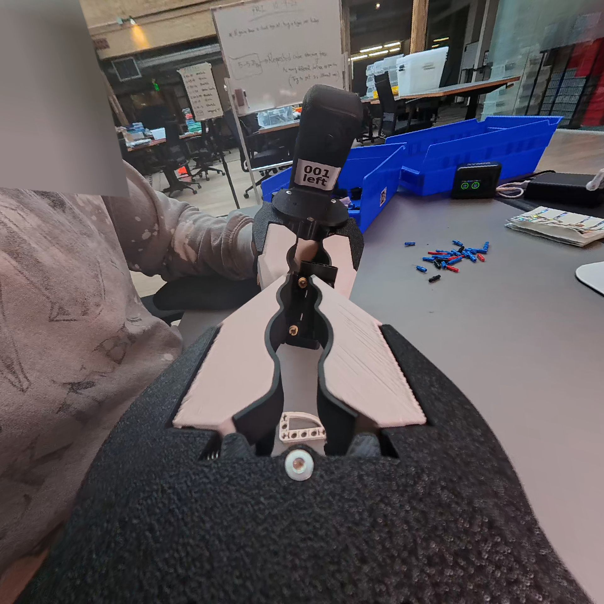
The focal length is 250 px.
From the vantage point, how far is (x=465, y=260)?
0.355m

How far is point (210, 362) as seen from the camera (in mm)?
80

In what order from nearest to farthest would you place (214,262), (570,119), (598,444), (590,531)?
(590,531) < (598,444) < (214,262) < (570,119)

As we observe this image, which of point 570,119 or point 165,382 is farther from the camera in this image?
point 570,119

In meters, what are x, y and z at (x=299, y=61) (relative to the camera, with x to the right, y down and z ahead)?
(-0.023, -1.836, 1.937)

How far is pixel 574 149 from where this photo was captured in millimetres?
2873

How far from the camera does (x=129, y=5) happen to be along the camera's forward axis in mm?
4506

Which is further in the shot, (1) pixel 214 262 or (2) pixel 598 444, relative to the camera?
(1) pixel 214 262

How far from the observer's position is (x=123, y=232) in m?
0.332

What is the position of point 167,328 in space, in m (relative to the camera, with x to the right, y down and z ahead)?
(-0.154, 0.031, 0.290)

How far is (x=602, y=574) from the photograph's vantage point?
0.414 feet

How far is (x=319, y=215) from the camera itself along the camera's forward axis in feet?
0.744

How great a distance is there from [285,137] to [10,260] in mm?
3286

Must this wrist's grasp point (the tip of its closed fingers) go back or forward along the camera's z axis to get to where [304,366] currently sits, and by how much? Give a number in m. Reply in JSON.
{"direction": "forward", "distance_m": 0.106}

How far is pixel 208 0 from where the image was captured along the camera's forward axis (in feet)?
14.797

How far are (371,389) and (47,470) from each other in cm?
22.2

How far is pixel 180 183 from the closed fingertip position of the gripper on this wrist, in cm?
502.4

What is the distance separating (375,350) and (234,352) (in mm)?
47

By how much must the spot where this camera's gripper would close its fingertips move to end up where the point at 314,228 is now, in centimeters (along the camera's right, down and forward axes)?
(1.1, -5.1, 7.5)

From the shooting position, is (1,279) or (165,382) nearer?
(165,382)

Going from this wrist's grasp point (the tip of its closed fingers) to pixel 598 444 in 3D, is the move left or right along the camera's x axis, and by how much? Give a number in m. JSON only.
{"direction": "right", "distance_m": 0.196}

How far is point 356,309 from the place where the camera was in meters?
0.105

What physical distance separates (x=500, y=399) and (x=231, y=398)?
0.226 meters

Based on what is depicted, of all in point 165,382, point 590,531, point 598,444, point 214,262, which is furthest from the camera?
point 214,262

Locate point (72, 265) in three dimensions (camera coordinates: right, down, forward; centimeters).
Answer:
(-18.4, -2.9, 20.3)

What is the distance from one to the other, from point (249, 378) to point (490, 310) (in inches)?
11.68

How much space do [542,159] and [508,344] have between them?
382.0cm
